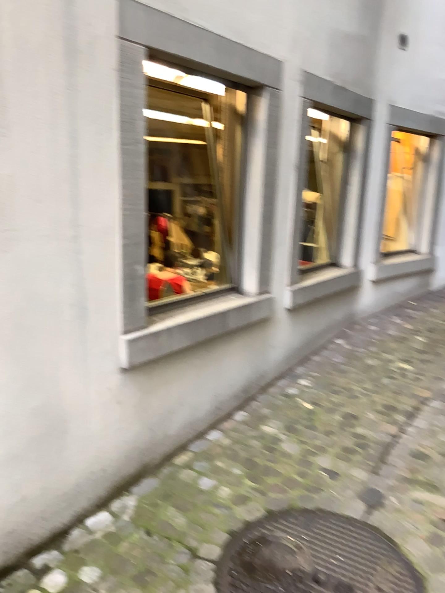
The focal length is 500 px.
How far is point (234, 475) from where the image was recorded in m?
2.36

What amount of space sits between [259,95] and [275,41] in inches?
11.3

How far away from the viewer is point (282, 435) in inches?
105

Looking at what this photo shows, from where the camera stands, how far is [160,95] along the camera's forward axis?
2.55m

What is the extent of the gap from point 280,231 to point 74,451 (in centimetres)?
163

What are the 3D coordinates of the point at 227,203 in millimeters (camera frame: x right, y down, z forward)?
(35, -538, 3094)

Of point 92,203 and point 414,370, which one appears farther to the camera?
point 414,370

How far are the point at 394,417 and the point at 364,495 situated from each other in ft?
2.48

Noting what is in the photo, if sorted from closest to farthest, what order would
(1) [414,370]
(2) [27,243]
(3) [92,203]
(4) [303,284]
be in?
(2) [27,243] → (3) [92,203] → (4) [303,284] → (1) [414,370]

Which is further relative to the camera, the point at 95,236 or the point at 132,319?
the point at 132,319

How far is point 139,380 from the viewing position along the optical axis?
2.16 meters

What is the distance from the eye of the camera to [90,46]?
5.64 feet

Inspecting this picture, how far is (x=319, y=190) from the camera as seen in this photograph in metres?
3.29

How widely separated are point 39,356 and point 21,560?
30.1 inches

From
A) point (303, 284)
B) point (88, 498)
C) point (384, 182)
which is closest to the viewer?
point (88, 498)

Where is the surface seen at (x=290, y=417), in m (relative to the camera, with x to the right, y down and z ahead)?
(0.39, 0.73, 2.85)

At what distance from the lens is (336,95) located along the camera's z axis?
3150mm

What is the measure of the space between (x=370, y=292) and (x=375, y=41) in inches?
74.7

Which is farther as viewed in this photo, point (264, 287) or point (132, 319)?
point (264, 287)

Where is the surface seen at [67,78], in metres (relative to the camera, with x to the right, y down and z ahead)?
(-0.52, -0.71, 1.67)

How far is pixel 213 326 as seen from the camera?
8.14ft

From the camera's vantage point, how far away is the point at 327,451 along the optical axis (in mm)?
2529

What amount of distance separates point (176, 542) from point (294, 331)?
5.25ft
